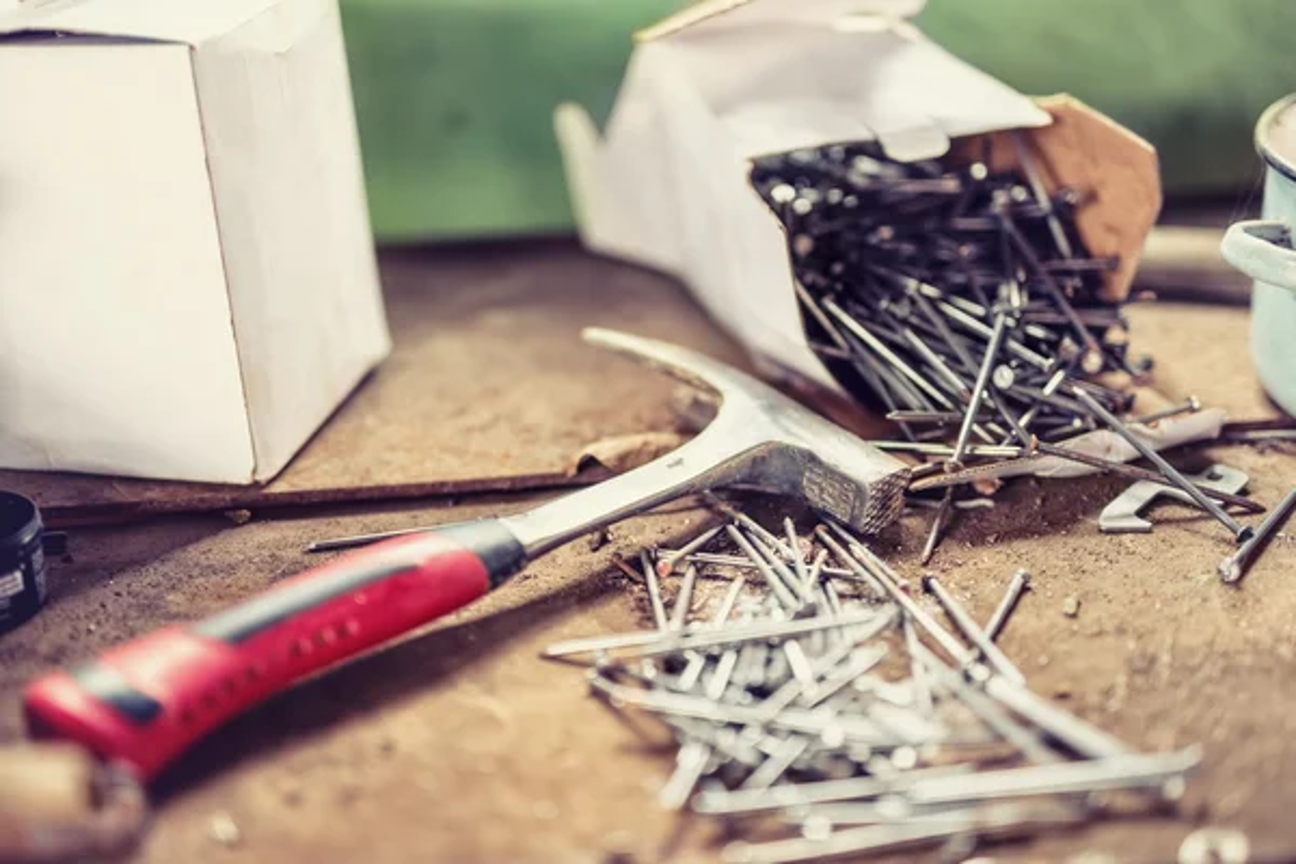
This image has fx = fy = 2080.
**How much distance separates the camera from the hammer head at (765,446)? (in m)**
Somewhere near 0.708 metres.

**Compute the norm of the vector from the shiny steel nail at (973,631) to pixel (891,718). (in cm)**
Around 5.4 centimetres, point to point.

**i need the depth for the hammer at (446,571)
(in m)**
Somewhere near 0.631 metres.

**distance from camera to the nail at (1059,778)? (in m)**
About 0.580 metres from the camera.

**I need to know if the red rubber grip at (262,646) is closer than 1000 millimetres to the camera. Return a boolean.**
True

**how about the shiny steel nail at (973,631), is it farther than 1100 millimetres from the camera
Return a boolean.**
False

